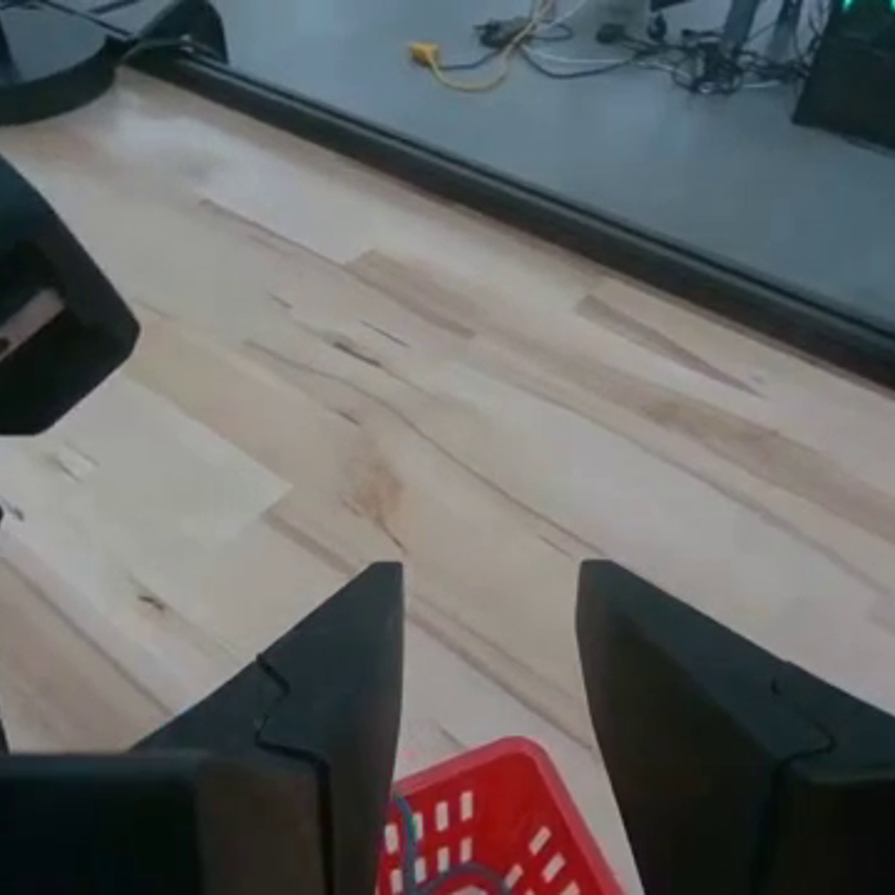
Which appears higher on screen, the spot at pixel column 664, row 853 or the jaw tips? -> the jaw tips
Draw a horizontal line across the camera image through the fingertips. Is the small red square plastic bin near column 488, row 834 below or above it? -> below
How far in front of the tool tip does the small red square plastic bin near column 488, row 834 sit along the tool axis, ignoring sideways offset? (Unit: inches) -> 2.6 in
